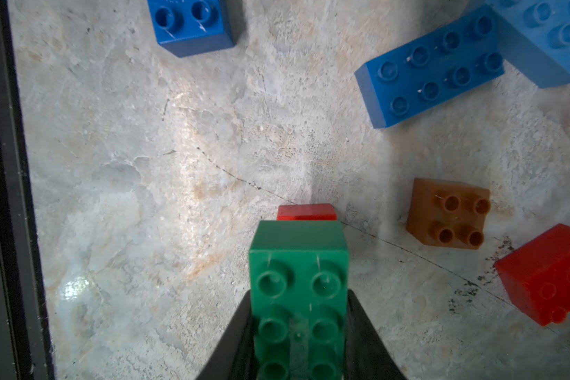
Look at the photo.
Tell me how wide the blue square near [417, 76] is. 3.2 cm
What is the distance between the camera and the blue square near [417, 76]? 11.4 cm
